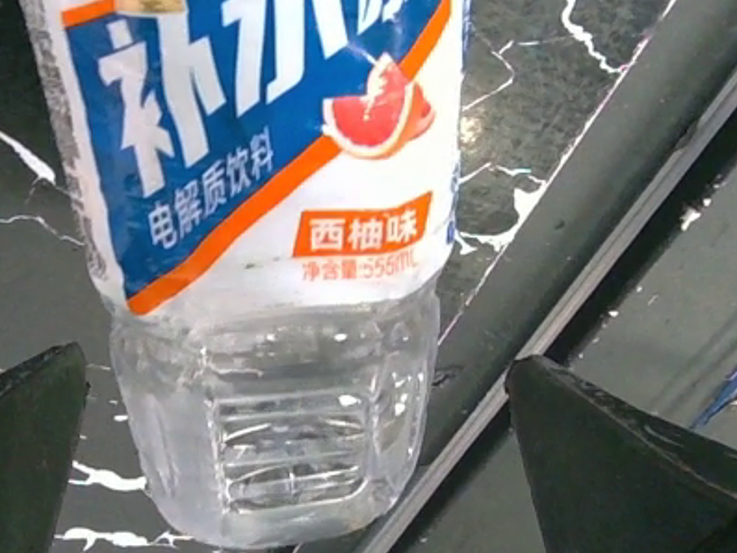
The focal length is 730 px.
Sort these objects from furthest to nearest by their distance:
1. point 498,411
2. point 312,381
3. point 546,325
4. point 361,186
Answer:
1. point 498,411
2. point 546,325
3. point 312,381
4. point 361,186

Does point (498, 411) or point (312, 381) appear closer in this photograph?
point (312, 381)

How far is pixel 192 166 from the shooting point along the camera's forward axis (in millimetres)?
100

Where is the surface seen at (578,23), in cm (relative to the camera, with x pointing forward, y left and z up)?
(16.7, -4.7, 5.7)

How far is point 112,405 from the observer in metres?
0.214

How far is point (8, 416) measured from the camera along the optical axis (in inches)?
3.97

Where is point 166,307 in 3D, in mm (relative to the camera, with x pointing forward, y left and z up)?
(116, 33, -5)

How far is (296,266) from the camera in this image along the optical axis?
11.4 centimetres

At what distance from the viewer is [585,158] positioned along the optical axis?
192 millimetres

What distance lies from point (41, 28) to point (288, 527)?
0.363 ft

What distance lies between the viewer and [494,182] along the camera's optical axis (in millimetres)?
189

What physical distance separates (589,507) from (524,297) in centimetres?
11.0

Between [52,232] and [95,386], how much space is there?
55mm

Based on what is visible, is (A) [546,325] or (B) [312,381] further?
(A) [546,325]

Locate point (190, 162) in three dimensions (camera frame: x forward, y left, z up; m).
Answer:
(0.100, 0.025, 0.016)

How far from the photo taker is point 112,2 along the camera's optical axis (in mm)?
86

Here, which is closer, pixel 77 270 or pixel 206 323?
pixel 206 323

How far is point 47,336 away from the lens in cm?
19.4

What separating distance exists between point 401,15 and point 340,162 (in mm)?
22

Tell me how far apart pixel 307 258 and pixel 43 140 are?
0.086m

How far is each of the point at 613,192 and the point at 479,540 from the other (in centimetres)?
15.4

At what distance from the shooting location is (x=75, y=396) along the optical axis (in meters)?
0.130

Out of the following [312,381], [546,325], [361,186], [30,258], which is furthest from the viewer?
[546,325]
